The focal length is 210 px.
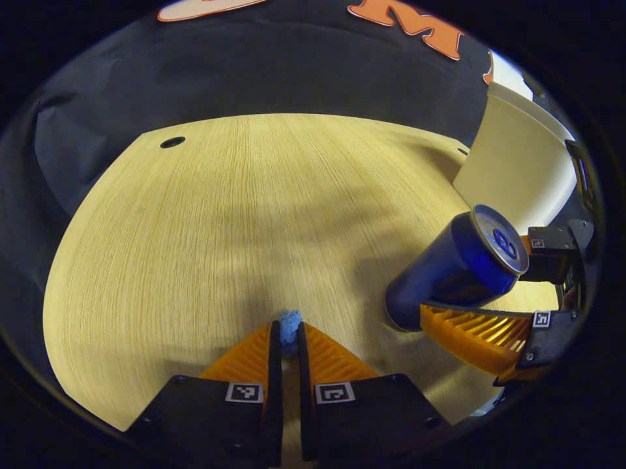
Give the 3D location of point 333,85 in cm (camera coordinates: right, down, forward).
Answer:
(6.0, -37.8, 35.4)

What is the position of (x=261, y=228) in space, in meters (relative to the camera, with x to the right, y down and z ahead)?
(-0.051, -0.007, 0.202)

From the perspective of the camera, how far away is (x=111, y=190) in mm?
203

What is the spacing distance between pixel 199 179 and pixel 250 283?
0.584 ft

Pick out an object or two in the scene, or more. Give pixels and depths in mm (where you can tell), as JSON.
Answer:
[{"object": "wooden desktop", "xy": [208, 234], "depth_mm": 186}, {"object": "can", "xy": [454, 268]}, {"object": "cream garbage bin", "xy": [515, 169]}, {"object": "small blue crumpled paper", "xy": [289, 322], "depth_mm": 130}]

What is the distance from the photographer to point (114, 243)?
6.10 inches

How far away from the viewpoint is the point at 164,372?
0.096m

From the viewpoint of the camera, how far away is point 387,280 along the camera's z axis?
184 mm

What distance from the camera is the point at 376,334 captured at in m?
0.149

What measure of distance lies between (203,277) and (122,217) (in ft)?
0.523

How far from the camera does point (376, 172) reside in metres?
0.300

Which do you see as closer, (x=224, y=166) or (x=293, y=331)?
(x=293, y=331)

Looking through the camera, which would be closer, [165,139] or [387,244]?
[387,244]

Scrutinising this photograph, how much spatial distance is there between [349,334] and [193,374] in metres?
0.128

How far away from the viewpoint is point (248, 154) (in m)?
0.287

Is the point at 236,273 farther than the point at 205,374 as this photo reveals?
Yes

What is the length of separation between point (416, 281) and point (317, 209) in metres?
0.137

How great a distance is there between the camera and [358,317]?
158mm
